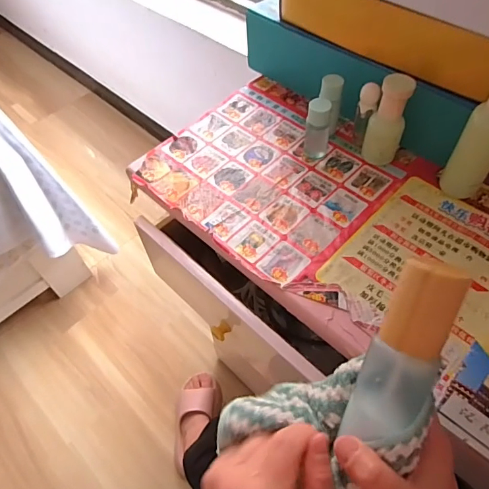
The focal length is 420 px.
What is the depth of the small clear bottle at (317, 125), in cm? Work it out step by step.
Endpoints: (321, 97), (314, 160)
Real size ≈ 7.9 cm
Size in pixels = √((321 - 314)² + (160 - 97)²) = 63 px
Depth = focal length × real size / size in pixels = 420 × 7.9 / 63 = 52.7 cm
